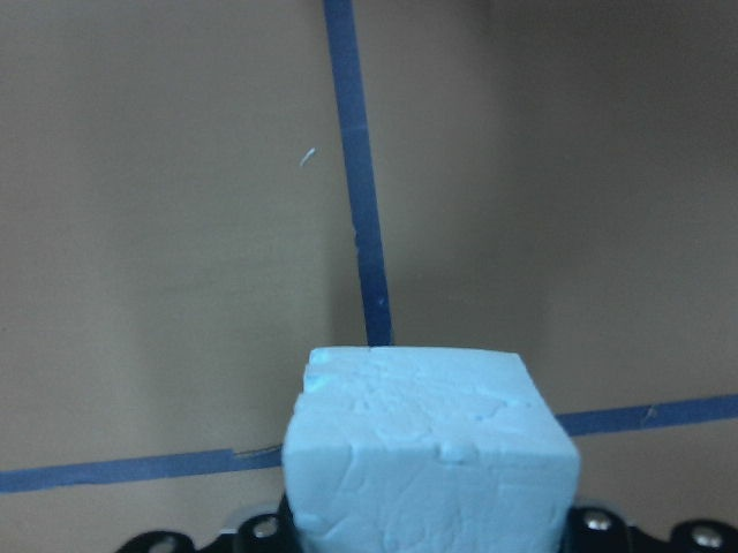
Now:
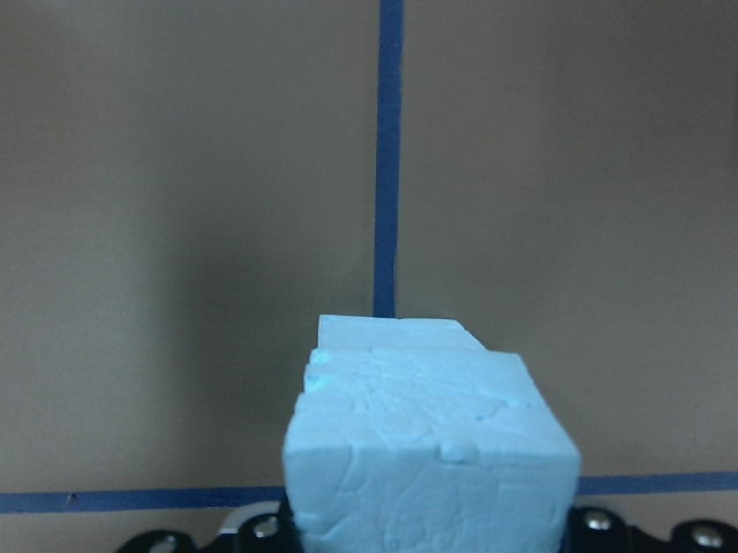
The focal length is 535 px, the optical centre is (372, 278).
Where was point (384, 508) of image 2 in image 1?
moved
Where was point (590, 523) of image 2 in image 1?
on the gripper
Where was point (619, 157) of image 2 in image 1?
out of view
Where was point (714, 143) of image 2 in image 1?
out of view
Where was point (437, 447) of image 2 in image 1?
moved
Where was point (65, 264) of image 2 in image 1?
[654, 130]
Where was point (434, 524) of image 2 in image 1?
moved
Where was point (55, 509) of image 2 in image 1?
[631, 427]
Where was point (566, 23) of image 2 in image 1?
out of view
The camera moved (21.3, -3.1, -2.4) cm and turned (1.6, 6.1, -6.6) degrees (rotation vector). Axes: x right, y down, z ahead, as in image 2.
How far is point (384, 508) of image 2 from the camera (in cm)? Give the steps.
Match in image 1: it moved, so can't triangulate
Estimated depth ~ 11.3 cm
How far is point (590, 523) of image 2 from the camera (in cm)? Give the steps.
Match in image 1: it moves with the camera, so can't triangulate
Estimated depth ~ 10.6 cm
